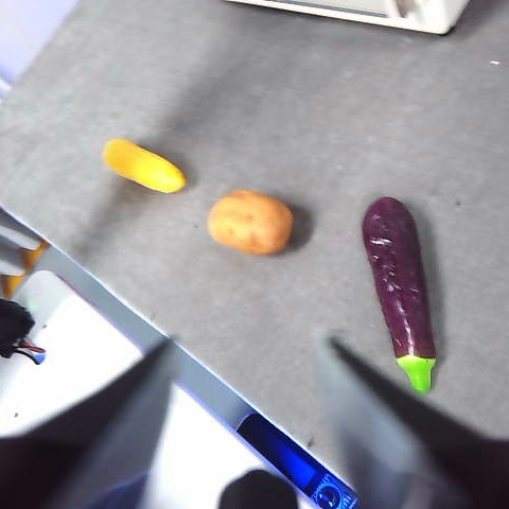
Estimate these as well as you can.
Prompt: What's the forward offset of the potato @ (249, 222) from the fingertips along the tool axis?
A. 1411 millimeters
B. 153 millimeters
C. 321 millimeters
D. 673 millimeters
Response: C.

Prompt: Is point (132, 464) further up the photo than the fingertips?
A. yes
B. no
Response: B.

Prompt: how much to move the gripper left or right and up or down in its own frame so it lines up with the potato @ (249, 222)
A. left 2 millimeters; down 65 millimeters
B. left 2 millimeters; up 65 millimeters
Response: A.

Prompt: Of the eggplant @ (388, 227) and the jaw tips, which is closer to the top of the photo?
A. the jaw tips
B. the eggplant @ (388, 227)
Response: B.

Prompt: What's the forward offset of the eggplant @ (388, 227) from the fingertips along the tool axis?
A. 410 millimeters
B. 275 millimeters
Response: B.

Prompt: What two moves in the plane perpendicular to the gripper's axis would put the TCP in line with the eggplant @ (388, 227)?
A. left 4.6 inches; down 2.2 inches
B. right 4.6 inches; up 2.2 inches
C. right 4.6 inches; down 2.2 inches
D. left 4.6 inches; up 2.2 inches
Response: C.

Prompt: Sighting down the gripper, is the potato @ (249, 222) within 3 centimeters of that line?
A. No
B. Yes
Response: A.

